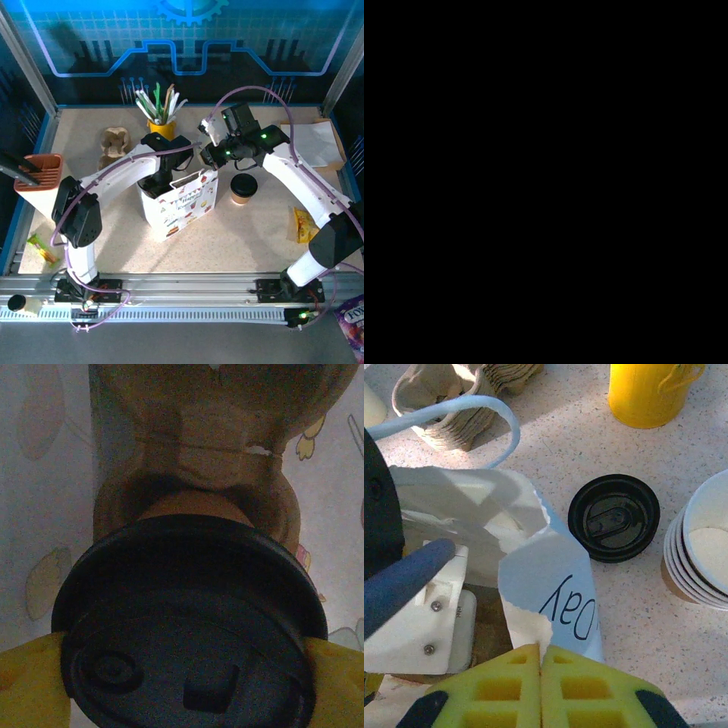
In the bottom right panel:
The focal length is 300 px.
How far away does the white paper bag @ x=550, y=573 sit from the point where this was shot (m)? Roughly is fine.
0.10m
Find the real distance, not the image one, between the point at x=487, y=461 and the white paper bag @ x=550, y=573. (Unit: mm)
325mm
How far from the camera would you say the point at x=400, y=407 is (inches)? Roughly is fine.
13in
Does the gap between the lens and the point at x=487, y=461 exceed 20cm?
yes
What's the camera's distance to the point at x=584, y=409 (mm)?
389mm
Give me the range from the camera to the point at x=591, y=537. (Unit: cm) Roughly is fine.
31cm
